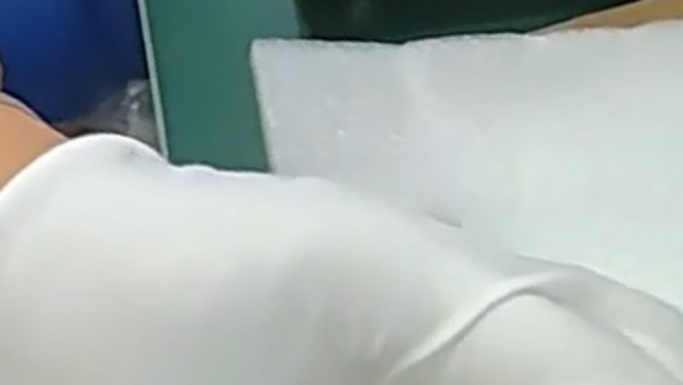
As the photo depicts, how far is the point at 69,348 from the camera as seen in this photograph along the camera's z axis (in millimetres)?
189

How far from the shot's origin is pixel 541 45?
33.9 centimetres

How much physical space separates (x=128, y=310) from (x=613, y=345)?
2.91 inches

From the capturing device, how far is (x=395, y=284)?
18.4cm

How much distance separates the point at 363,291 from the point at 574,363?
0.033 meters

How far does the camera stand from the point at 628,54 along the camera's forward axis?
0.340 m

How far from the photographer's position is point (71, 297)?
192 mm

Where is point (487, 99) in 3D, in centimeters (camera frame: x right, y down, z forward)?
(4.0, -2.6, 32.9)

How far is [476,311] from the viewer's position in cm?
18.2

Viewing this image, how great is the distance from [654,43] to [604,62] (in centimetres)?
1.8

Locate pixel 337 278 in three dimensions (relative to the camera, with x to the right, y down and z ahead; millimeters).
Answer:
(0, 13, 185)

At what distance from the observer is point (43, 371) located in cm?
18.9

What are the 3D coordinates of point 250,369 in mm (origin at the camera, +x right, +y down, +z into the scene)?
(-13, 26, 182)

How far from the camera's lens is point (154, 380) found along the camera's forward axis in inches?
7.25

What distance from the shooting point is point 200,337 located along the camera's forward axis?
185 mm

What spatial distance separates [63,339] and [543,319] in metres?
0.073

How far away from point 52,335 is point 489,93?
170 millimetres
